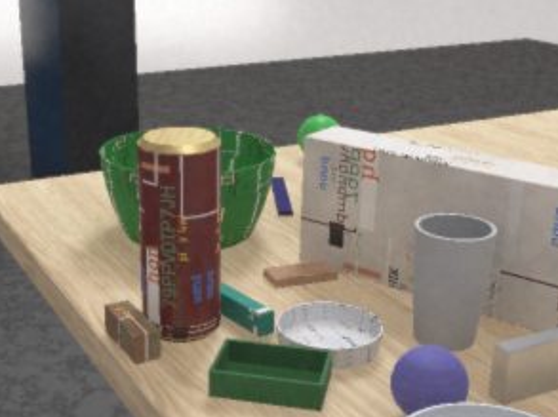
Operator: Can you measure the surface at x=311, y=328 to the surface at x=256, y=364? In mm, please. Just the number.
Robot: 64
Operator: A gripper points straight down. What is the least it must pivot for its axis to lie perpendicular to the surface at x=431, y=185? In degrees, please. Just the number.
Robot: 90
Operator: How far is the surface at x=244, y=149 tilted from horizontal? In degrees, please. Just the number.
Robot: 83
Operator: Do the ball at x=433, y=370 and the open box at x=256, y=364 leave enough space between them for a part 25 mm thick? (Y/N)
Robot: Y.
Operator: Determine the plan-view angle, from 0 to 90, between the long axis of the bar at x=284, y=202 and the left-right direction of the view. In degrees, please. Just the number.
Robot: 86
